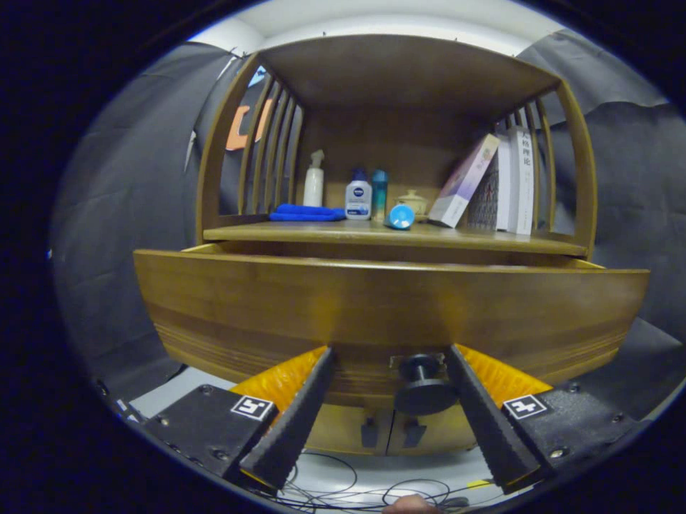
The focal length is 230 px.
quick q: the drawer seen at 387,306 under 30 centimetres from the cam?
yes
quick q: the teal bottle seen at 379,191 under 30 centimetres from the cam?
no
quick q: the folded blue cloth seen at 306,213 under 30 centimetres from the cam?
no
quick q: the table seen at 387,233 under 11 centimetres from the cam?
no
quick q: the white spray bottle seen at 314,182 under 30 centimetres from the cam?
no
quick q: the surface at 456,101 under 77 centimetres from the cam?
yes
